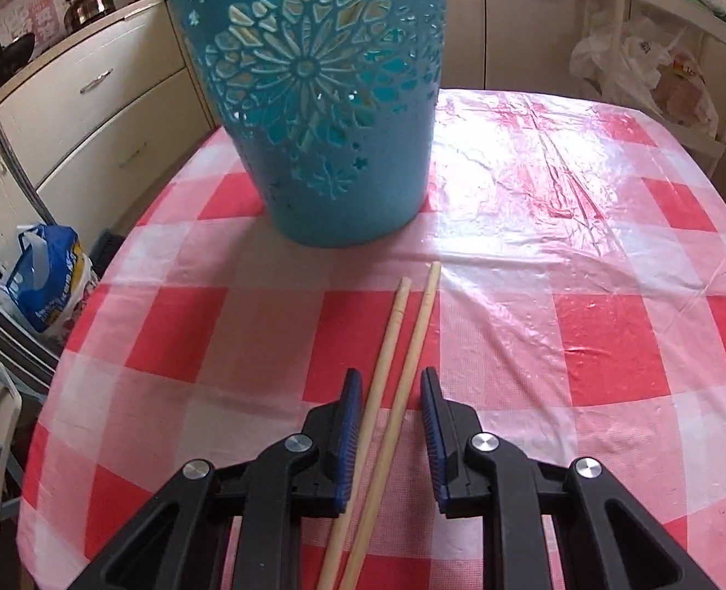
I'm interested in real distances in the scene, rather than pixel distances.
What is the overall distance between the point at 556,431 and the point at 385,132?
0.456ft

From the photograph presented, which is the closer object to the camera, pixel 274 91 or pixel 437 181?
pixel 274 91

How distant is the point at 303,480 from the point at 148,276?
187 mm

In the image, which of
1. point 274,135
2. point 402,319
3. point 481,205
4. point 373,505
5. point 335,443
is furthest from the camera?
point 481,205

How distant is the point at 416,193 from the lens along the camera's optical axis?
6.83 inches

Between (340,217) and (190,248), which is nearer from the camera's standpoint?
(340,217)

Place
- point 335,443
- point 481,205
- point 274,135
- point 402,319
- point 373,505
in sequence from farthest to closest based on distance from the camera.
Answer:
1. point 481,205
2. point 402,319
3. point 274,135
4. point 373,505
5. point 335,443

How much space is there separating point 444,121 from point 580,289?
0.613 feet

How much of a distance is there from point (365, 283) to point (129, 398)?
0.463ft

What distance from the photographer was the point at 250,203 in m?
0.218

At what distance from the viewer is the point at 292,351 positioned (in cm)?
14.7

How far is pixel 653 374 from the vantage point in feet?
0.352

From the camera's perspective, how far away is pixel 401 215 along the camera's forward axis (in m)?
0.176

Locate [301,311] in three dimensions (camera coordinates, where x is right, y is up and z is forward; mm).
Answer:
(-30, -8, 160)

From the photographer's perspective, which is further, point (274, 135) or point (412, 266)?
point (412, 266)

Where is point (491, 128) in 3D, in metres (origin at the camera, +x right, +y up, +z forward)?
(0.102, 0.138, 0.238)

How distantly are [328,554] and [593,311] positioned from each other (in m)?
0.154

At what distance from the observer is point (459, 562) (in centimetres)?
8.5

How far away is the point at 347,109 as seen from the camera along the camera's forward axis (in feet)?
0.376

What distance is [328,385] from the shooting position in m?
0.136

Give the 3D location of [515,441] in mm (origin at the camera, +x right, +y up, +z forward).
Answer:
(56, -55, 108)

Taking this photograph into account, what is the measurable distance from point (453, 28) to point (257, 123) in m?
0.878

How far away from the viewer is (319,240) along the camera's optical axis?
0.178 metres
